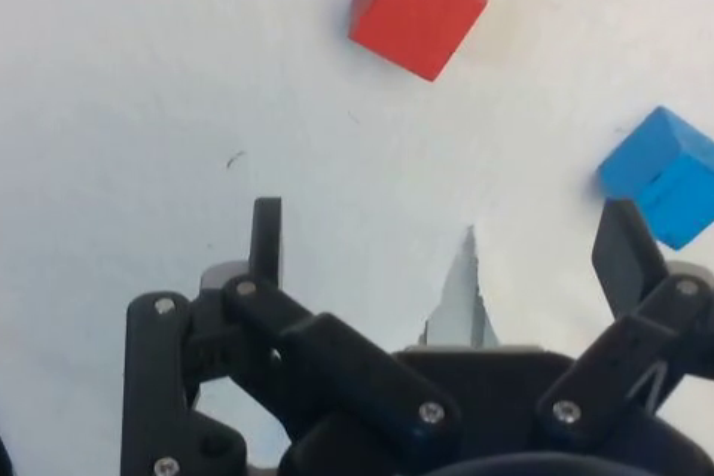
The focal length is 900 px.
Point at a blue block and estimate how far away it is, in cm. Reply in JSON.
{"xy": [667, 168], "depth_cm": 48.7}
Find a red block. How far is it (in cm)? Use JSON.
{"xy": [412, 14], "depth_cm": 43.7}
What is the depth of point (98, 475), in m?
0.778
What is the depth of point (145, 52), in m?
0.514
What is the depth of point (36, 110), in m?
0.544
